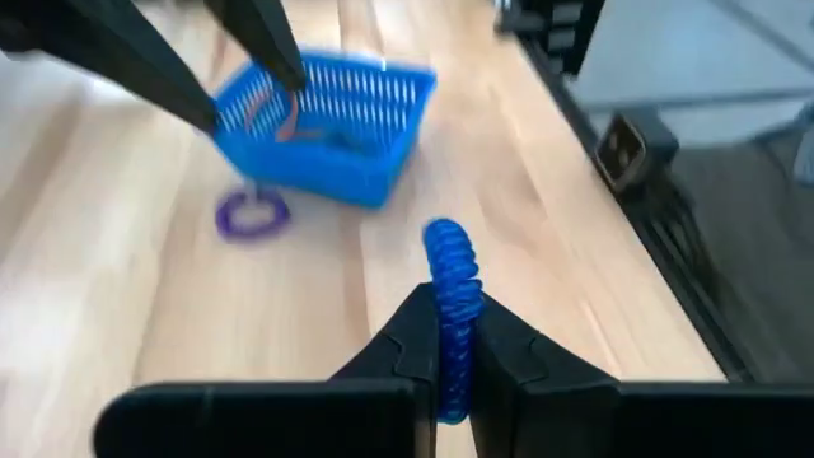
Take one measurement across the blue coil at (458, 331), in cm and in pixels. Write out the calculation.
Physical size ≈ 4.5 cm
Endpoints: (449, 221), (465, 414)
Apparent size = √((465 - 449)² + (414 - 221)²) = 194 px
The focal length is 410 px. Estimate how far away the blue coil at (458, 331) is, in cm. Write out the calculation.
Distance from the camera = focal length × physical size / apparent size = 410 × 4.5 / 194 = 9.5 cm
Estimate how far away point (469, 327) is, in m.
0.083
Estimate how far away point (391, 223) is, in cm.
30.3
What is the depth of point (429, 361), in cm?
6.5
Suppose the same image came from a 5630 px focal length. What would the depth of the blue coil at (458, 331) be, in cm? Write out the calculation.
Distance from the camera = focal length × physical size / apparent size = 5630 × 4.5 / 194 = 130.6 cm
